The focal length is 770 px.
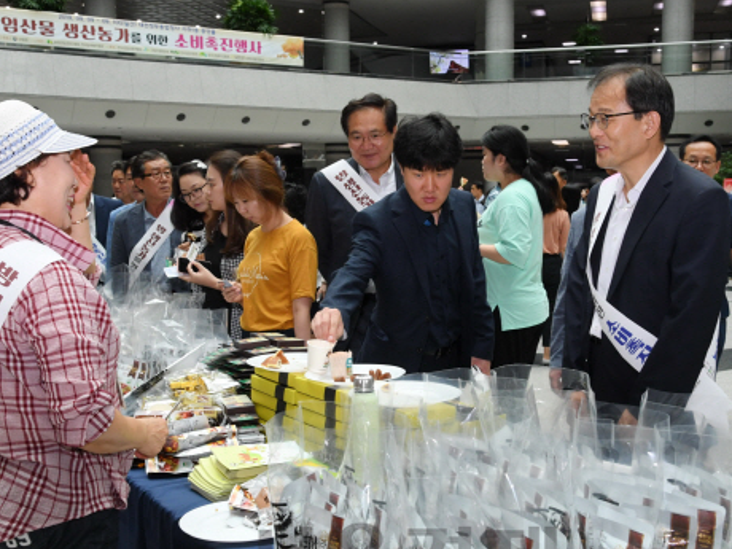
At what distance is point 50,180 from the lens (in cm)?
144

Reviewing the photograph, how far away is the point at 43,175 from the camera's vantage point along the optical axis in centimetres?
144

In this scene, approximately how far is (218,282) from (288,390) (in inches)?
59.8

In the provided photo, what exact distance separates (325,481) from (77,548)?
556mm

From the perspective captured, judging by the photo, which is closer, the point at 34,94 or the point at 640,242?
the point at 640,242

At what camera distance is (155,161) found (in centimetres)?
408

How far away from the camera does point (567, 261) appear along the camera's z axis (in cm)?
234

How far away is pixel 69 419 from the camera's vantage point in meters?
1.30

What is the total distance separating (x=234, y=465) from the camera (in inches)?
63.9

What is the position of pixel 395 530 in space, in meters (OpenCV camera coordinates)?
(0.04, 0.37, 1.11)

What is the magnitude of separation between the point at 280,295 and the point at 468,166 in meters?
18.3

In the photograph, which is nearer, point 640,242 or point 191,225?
point 640,242

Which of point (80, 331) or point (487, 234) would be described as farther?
point (487, 234)

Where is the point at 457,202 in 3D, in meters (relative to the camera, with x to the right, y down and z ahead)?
(0.28, -0.22, 2.36)

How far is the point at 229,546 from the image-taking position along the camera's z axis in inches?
55.1

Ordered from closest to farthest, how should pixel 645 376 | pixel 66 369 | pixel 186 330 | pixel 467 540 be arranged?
pixel 467 540, pixel 66 369, pixel 645 376, pixel 186 330

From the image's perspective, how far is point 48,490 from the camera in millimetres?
1396

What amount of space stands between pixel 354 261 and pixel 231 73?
37.5 ft

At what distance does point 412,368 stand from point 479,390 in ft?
2.57

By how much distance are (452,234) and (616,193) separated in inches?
21.4

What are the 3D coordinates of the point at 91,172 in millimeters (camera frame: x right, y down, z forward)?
(-817, -303, 2337)

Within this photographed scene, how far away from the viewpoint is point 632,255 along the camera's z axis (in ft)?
5.90

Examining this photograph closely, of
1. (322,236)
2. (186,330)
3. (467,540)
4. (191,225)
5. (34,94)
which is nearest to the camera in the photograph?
(467,540)
